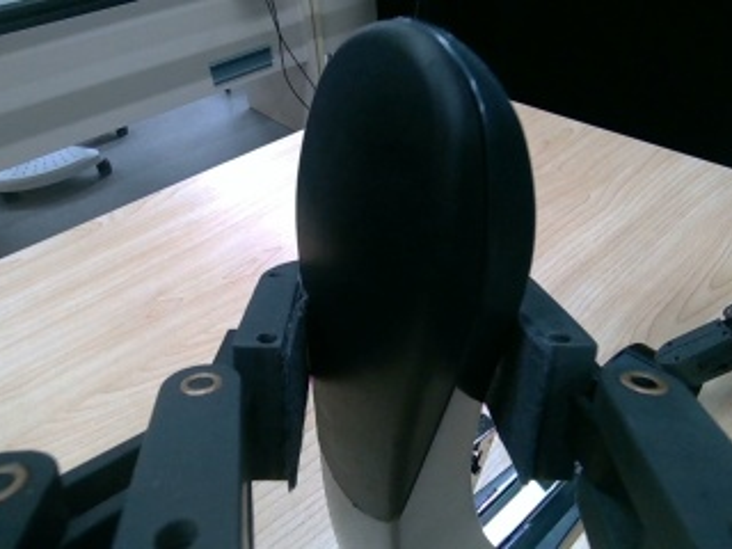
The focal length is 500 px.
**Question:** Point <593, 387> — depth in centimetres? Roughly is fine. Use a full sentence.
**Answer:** In this image, the depth of point <593, 387> is roughly 7 cm.

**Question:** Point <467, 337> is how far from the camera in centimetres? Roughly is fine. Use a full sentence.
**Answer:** From the viewpoint of this photo, point <467, 337> is 8 cm away.

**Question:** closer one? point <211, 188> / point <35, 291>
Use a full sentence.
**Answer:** Of point <211, 188> and point <35, 291>, the lower depth value goes to point <35, 291>.

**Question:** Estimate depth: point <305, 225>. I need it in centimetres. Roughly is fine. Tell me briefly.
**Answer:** From the lens, point <305, 225> is about 9 cm away.

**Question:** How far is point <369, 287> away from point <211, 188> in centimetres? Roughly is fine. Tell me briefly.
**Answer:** The straight-line distance between point <369, 287> and point <211, 188> is 50 cm.

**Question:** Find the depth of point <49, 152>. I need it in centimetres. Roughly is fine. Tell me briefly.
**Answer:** The camera depth at point <49, 152> is 131 cm.

